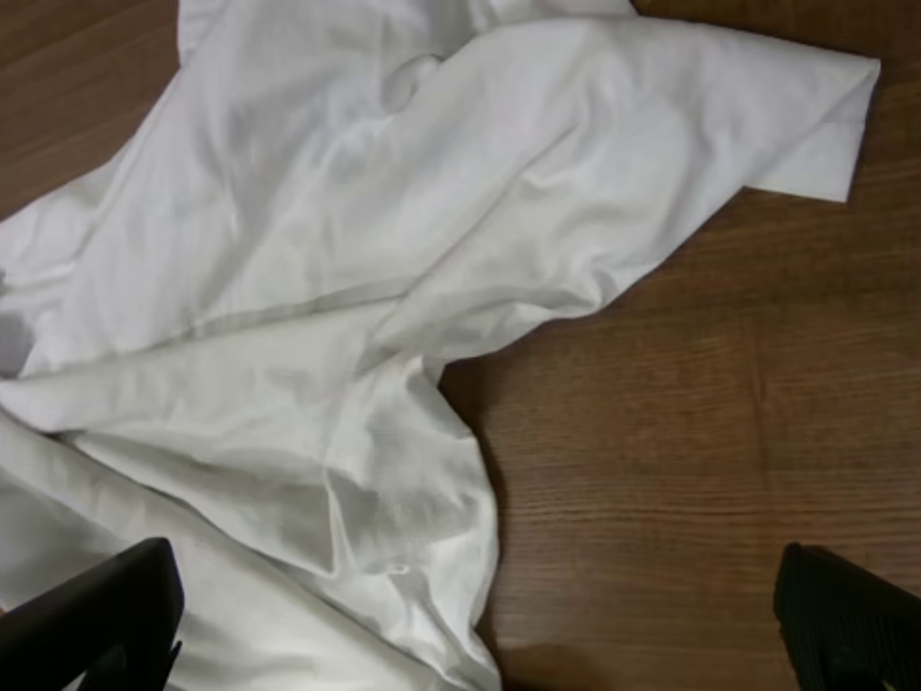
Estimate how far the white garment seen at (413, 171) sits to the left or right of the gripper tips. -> 3.2 centimeters to the left.
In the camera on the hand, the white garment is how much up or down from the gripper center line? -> 3.0 centimeters up.
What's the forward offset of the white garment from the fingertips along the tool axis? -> 18.2 centimeters.
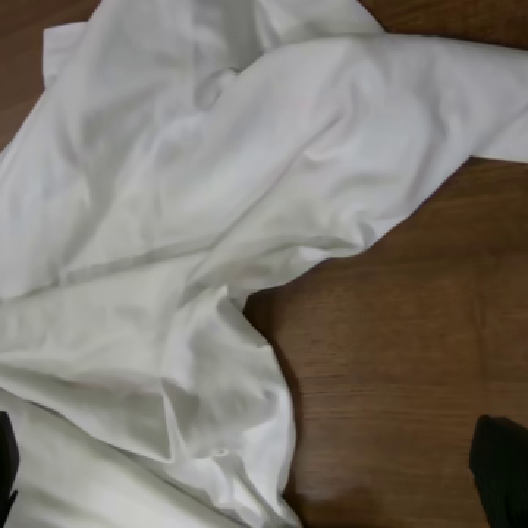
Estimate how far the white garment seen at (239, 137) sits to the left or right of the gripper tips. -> 0.8 centimeters to the left.
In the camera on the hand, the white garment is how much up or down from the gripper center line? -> 2.8 centimeters up.
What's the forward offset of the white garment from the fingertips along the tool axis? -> 18.1 centimeters.
